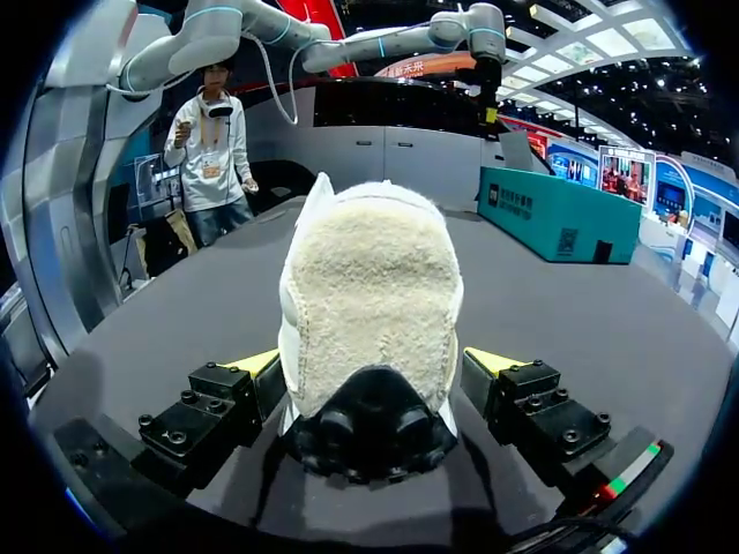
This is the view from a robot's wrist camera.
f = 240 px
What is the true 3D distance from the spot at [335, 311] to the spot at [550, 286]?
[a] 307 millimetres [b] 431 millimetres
[a] 307 millimetres
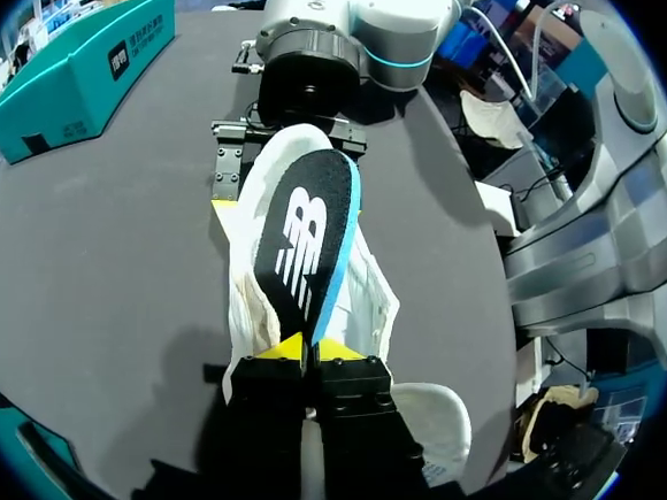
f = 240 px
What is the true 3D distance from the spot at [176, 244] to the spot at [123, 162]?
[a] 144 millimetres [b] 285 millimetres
[a] 144 millimetres
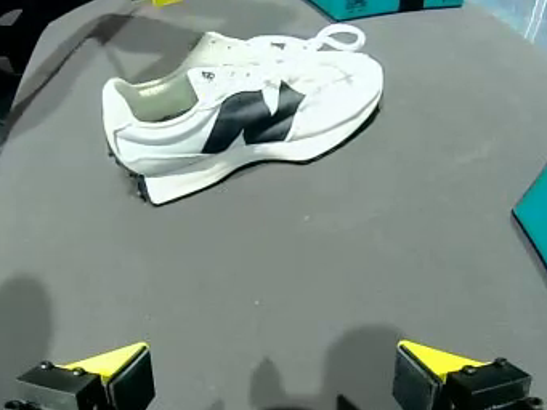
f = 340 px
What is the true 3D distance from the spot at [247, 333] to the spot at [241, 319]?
13 millimetres
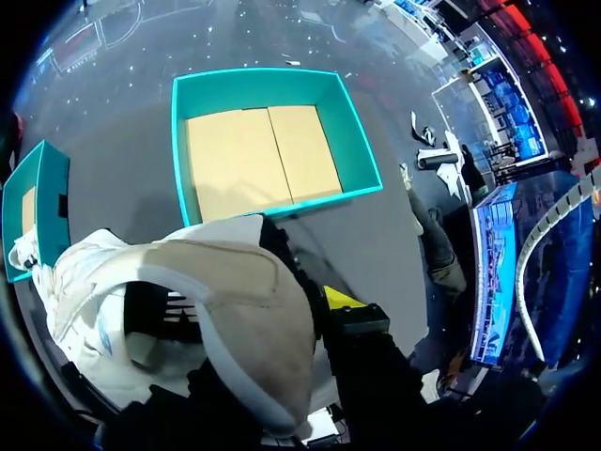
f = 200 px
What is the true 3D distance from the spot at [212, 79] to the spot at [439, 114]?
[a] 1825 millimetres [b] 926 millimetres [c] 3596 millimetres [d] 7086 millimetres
[c] 3596 millimetres
